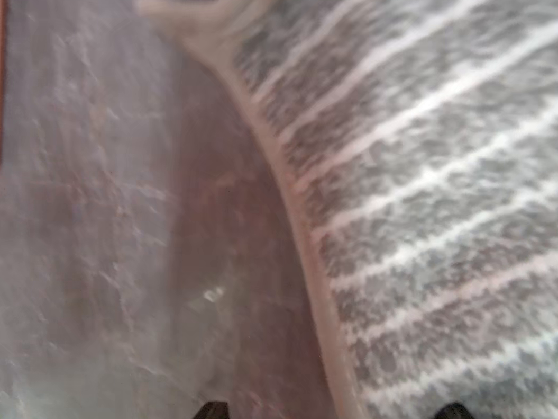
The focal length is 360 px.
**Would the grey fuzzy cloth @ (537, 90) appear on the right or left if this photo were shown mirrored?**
Left.

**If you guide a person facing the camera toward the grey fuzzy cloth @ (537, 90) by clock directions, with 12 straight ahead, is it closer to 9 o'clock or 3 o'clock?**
9 o'clock.

